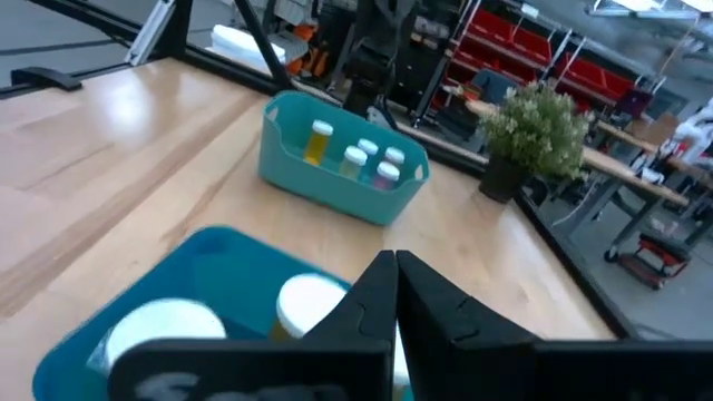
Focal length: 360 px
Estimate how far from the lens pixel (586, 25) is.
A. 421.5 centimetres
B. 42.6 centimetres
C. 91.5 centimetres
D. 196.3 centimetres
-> A. 421.5 centimetres
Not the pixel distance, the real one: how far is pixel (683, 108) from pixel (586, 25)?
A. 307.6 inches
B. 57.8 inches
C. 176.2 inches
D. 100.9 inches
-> B. 57.8 inches
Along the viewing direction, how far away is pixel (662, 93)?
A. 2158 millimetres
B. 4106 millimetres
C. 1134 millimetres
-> B. 4106 millimetres
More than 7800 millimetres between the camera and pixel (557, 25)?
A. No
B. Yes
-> A. No
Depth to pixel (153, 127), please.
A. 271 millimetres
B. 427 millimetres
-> B. 427 millimetres
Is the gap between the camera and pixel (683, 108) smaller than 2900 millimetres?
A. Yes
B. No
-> B. No
